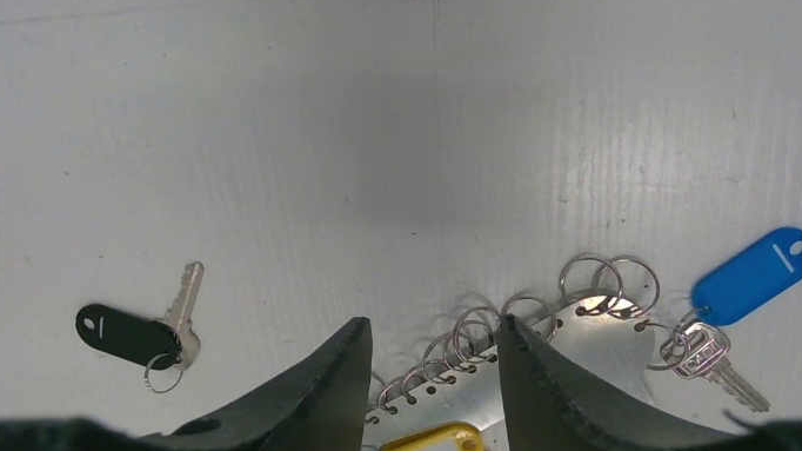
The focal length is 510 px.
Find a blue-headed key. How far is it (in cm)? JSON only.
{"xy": [775, 263], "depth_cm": 19.0}
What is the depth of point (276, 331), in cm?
22.1
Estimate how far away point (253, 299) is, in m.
0.217
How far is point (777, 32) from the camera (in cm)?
16.7
